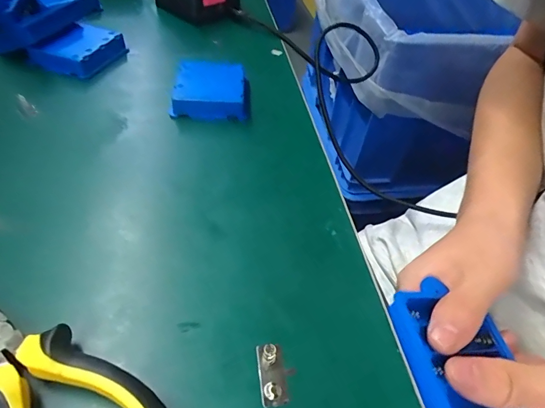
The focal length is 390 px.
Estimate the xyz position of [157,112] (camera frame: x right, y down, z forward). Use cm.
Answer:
(-9.6, -7.6, 32.4)

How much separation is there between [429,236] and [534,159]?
0.117 meters

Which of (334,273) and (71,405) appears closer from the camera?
(71,405)

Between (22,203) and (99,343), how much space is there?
29.0 centimetres

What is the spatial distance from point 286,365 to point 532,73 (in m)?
0.319

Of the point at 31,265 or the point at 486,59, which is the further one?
the point at 486,59

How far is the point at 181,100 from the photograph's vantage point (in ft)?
1.022

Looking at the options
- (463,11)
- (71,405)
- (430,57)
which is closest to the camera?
(71,405)

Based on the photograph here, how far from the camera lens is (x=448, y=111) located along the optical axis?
1.764 ft

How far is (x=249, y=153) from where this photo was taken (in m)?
0.323

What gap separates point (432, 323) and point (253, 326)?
95 millimetres

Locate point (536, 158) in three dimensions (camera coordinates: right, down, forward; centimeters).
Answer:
(20.8, -3.6, 30.6)

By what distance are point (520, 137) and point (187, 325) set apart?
0.292m

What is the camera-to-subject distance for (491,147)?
313 millimetres

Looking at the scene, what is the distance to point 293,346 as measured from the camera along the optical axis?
20.1cm

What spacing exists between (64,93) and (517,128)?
401mm

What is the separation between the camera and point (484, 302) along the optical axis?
0.213 meters

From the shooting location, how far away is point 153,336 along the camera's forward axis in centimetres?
19.9

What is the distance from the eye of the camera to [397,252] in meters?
0.367

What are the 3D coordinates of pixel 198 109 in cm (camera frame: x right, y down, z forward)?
(-6.1, -7.7, 31.6)

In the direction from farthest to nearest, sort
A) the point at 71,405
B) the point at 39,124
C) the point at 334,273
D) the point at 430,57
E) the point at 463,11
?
the point at 463,11, the point at 430,57, the point at 39,124, the point at 334,273, the point at 71,405

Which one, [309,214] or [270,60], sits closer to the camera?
[309,214]

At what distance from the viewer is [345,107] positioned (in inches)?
24.48
